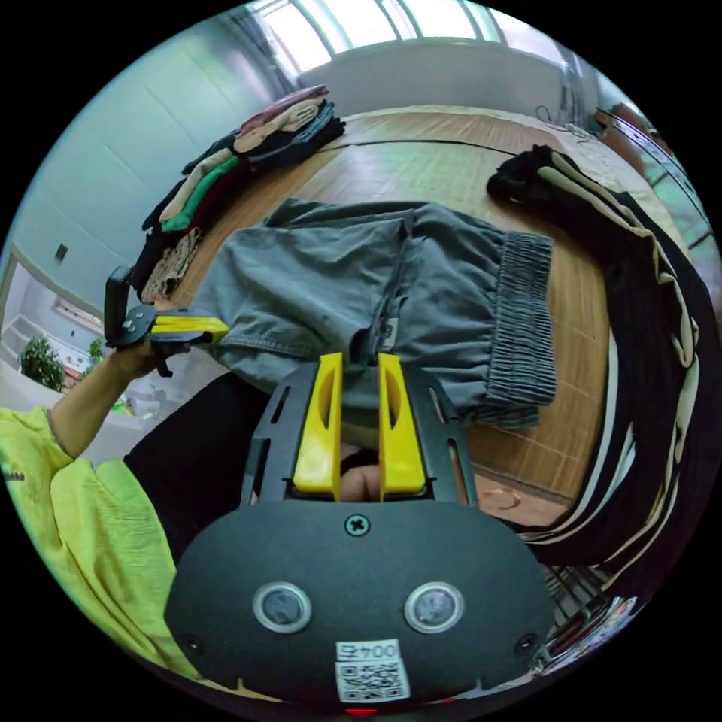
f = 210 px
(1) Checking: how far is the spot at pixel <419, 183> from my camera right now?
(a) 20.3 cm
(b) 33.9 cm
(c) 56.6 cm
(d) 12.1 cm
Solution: b
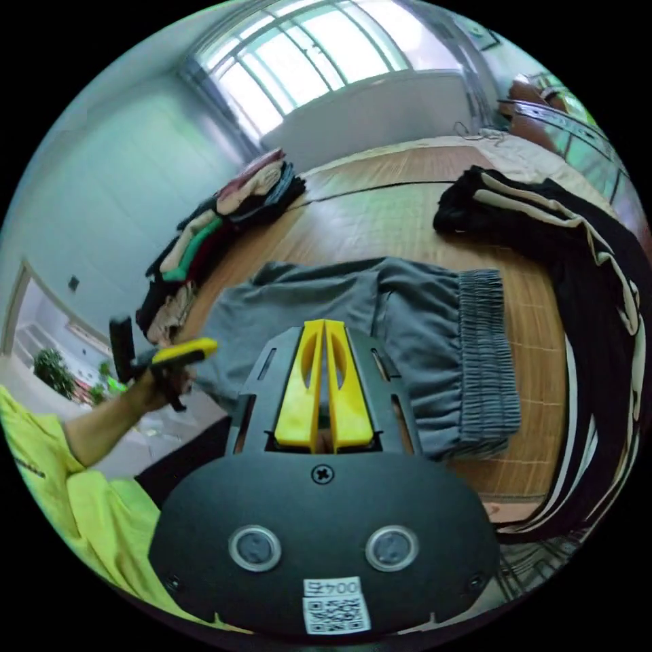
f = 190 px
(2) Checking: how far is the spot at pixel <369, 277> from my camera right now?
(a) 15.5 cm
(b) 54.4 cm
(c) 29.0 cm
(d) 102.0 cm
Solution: c
